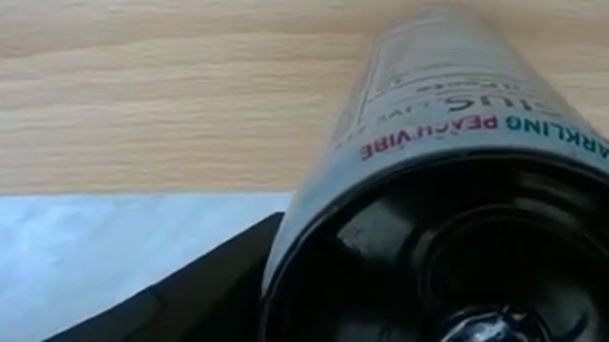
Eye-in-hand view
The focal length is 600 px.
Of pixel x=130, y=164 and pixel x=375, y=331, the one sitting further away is pixel x=130, y=164.
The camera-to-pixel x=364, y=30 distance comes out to 20.9 cm.
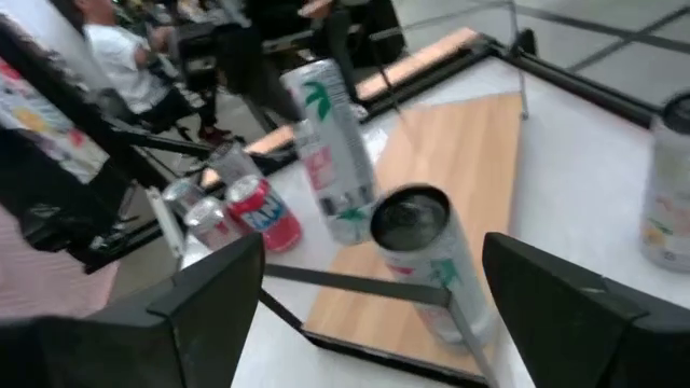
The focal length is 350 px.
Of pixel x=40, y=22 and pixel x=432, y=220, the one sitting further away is pixel x=40, y=22.
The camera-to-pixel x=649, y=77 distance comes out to 157.4 cm.
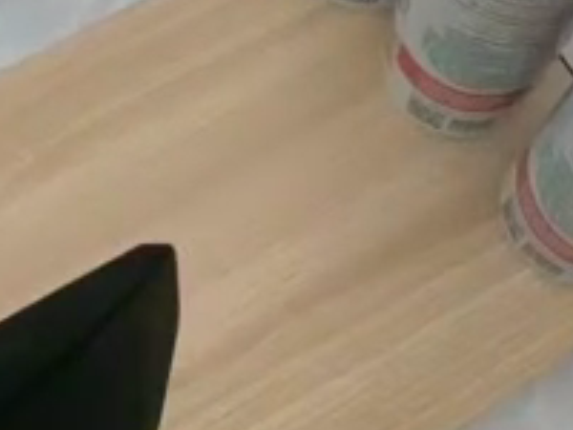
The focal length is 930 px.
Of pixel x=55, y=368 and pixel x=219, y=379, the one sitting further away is pixel x=219, y=379.
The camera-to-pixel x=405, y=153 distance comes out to 33.8 cm.
